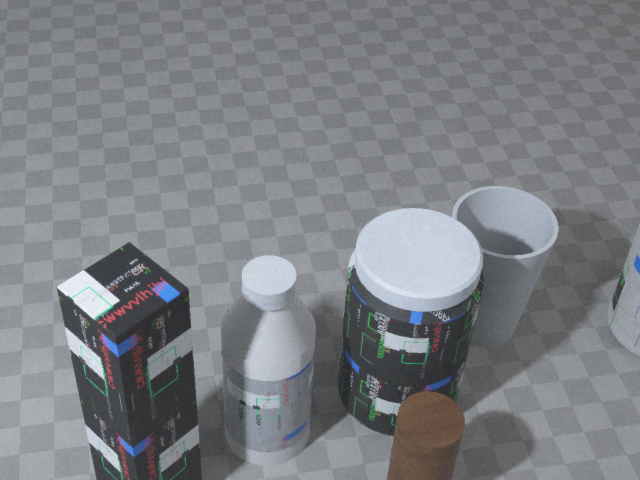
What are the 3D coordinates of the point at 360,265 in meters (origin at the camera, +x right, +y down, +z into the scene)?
(0.023, 0.015, 0.568)

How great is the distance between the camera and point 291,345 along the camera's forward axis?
1.824 ft

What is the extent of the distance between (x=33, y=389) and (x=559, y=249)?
408 mm

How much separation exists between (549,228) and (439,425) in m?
0.173

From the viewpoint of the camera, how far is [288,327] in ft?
1.812

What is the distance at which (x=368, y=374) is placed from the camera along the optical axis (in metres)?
0.608

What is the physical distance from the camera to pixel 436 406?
0.566m

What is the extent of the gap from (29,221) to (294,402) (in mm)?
304

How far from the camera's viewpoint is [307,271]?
2.459ft

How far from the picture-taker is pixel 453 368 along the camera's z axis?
0.606 metres

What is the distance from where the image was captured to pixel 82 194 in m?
0.800

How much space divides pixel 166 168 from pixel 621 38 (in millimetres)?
490

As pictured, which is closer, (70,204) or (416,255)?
(416,255)

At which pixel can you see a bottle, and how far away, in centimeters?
[267,365], 55.5 centimeters

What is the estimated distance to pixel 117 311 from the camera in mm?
463

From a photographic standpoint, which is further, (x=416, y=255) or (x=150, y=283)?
(x=416, y=255)

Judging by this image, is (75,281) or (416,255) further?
(416,255)

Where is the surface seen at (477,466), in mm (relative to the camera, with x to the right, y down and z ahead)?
(101, 145, 632)
